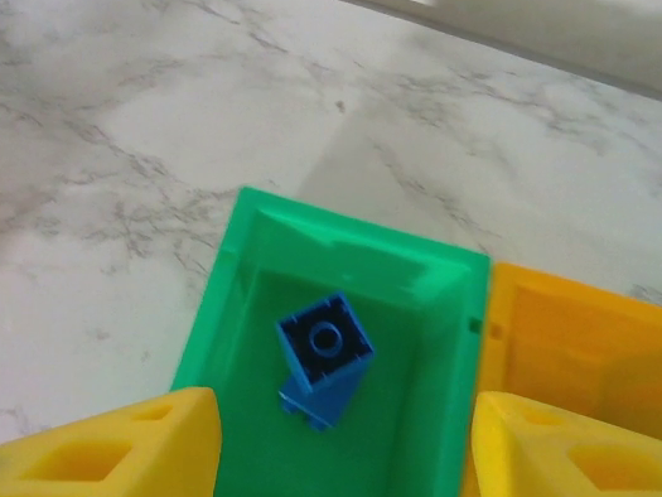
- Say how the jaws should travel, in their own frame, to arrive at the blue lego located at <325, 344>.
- Left 1.0 cm, then down 6.4 cm, then forward 10.0 cm.
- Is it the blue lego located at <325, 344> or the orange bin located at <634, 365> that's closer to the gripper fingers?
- The blue lego.
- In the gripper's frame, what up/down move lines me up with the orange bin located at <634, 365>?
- Down 11.3 cm.
